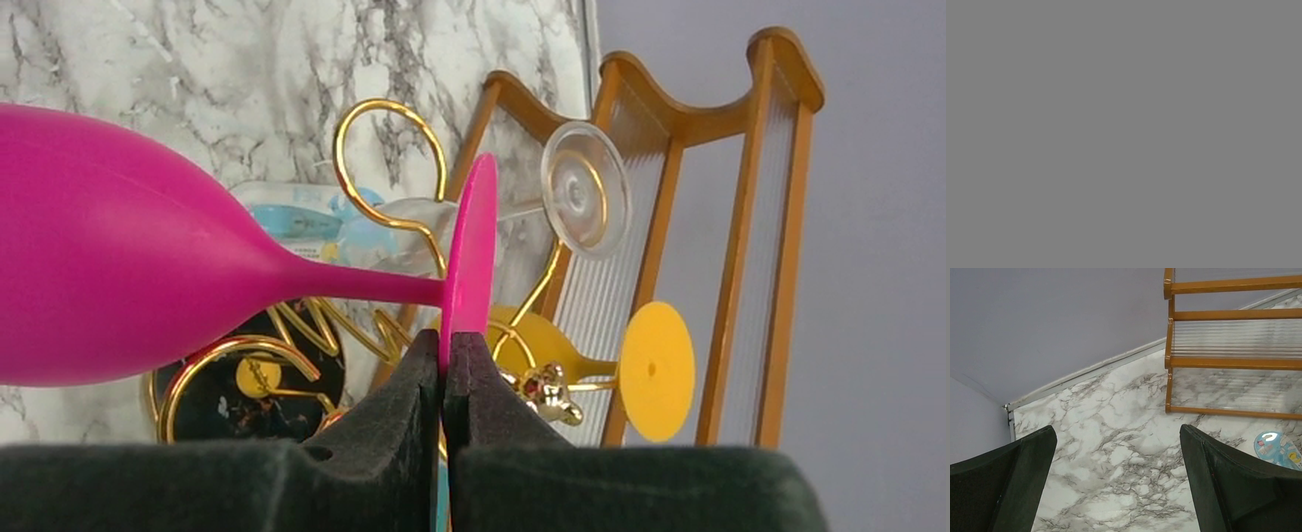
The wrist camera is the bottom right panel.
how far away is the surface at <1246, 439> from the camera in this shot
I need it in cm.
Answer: The surface at <1246, 439> lies at roughly 48.7 cm from the camera.
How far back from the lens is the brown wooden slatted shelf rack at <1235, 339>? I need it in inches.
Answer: The z-distance from the camera to the brown wooden slatted shelf rack at <1235, 339> is 23.1 in.
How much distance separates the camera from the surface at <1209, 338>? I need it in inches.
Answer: Seen from the camera, the surface at <1209, 338> lies at a depth of 23.7 in.
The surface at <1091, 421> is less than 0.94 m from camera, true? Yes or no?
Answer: yes
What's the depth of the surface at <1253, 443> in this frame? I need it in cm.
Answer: The estimated depth of the surface at <1253, 443> from the camera is 48.1 cm.
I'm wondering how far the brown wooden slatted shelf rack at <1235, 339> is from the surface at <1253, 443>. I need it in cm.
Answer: The actual distance between the surface at <1253, 443> and the brown wooden slatted shelf rack at <1235, 339> is close to 28.4 cm.
